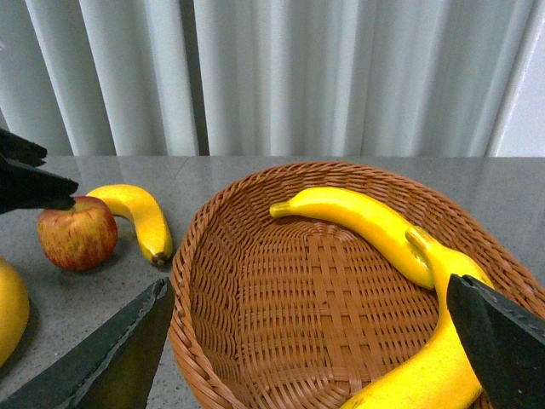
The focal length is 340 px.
1. Estimate the camera's range to the point at column 53, row 231. (in meters) A rough figure will do. Reply in plain English.
The distance between the camera and the point at column 53, row 231 comes out to 0.30 m.
2. For this image, determine the depth of the point at column 118, row 128. (in meters) A rough figure will do. Reply in plain English.
The point at column 118, row 128 appears at a camera distance of 0.60 m.
3. The point at column 142, row 227 or the point at column 310, row 48, farther from camera? Reply in plain English.
Comparing how far the point at column 142, row 227 and the point at column 310, row 48 are from the camera, the farther is the point at column 310, row 48.
4. How far does the point at column 65, row 303 lie from the point of view of this shot? (in meters) A rough figure will do. Reply in plain English.
From the lens, the point at column 65, row 303 is about 0.30 m away.
5. Can you tell how far the point at column 440, row 227 is from the camera? (in meters) A rough figure will do. Reply in plain English.
The point at column 440, row 227 is at a depth of 0.32 m.
6. how far away is the point at column 529, row 346 from the camera in this shot
(in meters) A rough figure will do. Reply in plain English.
In this image, the depth of the point at column 529, row 346 is roughly 0.07 m.
